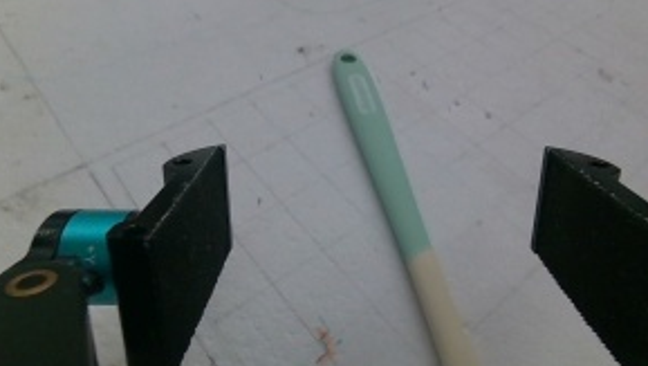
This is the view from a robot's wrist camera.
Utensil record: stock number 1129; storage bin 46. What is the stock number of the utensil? 1129
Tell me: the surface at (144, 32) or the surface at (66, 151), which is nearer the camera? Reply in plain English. The surface at (66, 151) is nearer the lens.
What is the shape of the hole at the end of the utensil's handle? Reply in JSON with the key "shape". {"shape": "round"}
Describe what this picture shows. A two-tone utensil with a mint green and cream finish lies on a scuffed, pale surface marked with lines, between the two black jaws of a gripper.
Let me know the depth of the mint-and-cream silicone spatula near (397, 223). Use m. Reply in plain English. Estimated at 0.166m.
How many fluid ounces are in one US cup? 8 fluid ounces
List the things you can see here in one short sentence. There are two black gripper jaws, a green and cream utensil, and a pale surface with lines on it.
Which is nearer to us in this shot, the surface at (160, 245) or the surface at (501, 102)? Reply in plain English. The surface at (160, 245) is in front.
